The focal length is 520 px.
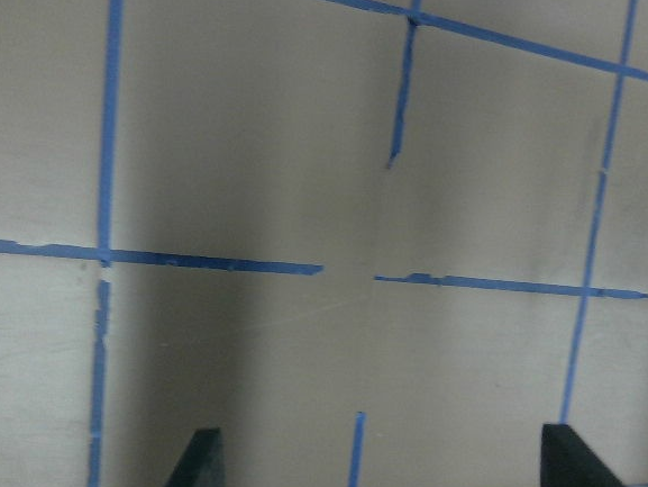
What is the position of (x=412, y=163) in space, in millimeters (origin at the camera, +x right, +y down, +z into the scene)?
(83, -75, 488)

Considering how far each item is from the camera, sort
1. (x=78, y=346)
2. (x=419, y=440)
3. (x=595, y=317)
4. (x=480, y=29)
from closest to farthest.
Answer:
(x=78, y=346) → (x=480, y=29) → (x=419, y=440) → (x=595, y=317)

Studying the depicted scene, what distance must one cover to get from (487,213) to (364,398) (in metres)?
0.221

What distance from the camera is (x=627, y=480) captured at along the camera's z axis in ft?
2.025

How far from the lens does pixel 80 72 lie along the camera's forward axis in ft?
1.335

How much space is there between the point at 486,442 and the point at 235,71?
17.78 inches

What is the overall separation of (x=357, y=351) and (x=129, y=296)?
0.213m

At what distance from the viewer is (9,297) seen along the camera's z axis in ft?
1.365

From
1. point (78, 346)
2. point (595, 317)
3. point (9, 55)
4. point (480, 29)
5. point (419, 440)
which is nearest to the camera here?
point (9, 55)

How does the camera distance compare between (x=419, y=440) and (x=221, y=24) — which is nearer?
(x=221, y=24)

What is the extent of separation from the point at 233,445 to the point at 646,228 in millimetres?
496

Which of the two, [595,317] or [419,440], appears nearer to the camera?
[419,440]

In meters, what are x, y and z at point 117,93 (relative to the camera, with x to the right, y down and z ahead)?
(-0.162, -0.118, 0.416)

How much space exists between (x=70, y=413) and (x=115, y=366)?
53 millimetres

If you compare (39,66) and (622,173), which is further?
(622,173)

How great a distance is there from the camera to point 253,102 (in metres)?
0.443

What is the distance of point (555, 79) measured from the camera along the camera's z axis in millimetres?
515

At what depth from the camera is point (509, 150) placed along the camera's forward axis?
51.3 cm

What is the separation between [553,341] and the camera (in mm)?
560

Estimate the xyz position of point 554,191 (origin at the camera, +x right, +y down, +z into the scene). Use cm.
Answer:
(23.8, -5.3, 53.3)

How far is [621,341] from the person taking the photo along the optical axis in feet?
1.918

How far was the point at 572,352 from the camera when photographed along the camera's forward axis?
1.864 ft

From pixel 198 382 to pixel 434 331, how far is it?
0.760ft
